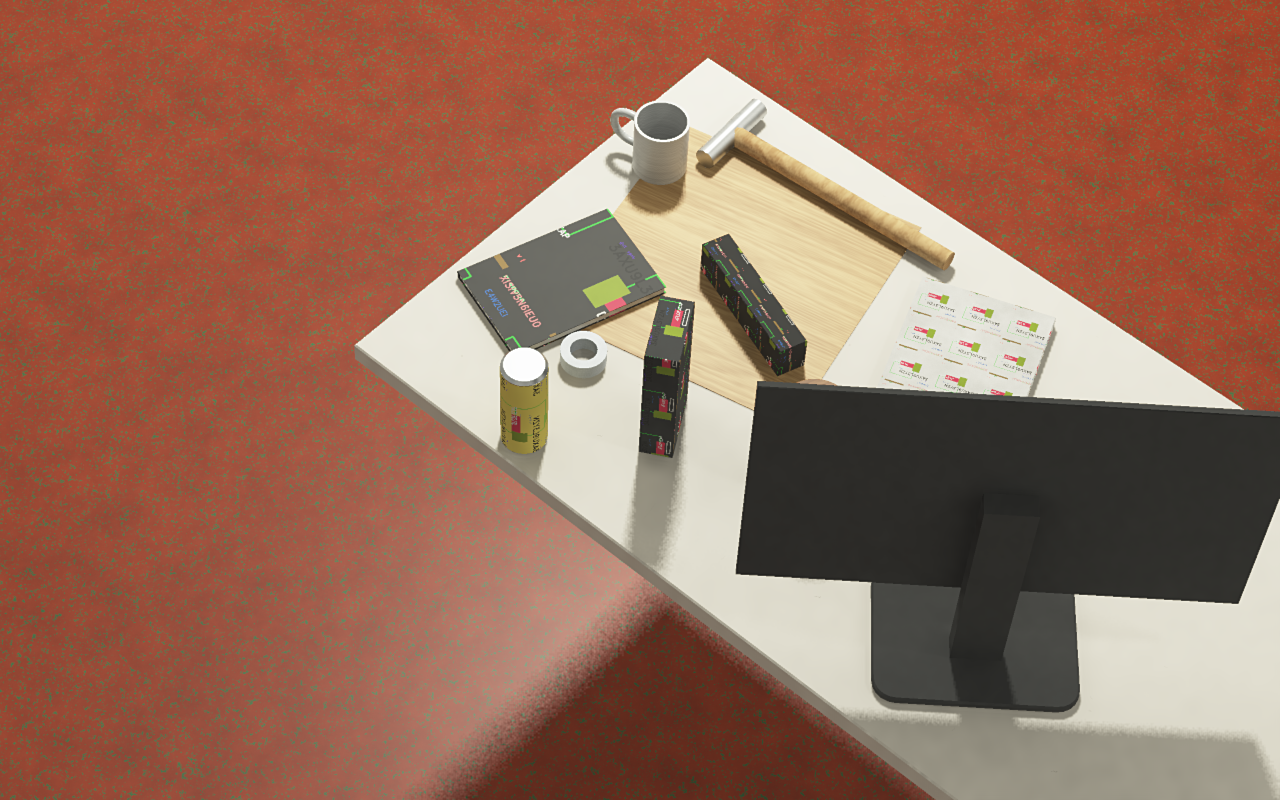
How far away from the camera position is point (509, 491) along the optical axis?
3.861 m

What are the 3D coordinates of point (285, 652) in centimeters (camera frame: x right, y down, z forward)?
(-48.1, 34.3, 368.9)

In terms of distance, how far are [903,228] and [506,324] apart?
48.8 cm

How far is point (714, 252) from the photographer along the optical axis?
3.156 m

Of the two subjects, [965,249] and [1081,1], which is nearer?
[965,249]

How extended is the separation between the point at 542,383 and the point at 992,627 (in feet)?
1.796

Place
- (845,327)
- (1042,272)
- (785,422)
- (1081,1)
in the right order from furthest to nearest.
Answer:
1. (1081,1)
2. (1042,272)
3. (845,327)
4. (785,422)

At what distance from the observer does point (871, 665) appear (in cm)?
287.5

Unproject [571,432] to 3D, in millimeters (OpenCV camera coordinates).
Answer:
(-77, 36, 3052)

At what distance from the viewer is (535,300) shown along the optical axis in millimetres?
3148

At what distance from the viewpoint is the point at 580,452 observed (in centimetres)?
303.6

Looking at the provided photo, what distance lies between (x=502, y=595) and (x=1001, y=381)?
0.939 meters

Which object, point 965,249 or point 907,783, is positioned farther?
point 907,783

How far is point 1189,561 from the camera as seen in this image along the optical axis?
9.059ft

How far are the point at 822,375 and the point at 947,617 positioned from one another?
35.0cm

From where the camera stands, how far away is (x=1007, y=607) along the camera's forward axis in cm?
279.7

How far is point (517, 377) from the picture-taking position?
292.8 centimetres
